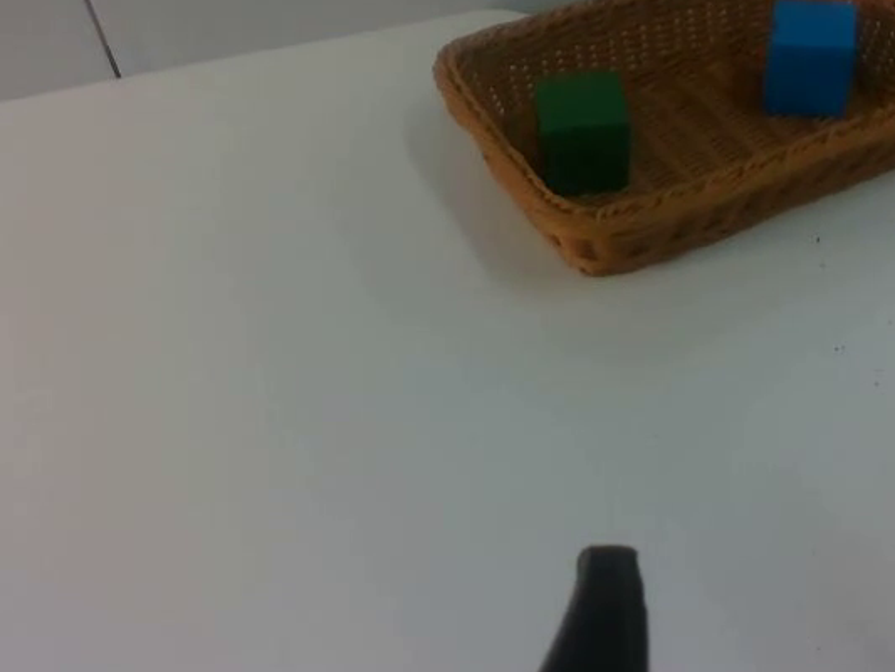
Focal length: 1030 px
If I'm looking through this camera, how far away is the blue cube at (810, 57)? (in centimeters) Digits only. 61.4
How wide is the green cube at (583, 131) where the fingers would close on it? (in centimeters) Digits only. 5.0
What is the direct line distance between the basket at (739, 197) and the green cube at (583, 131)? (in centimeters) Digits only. 9.3
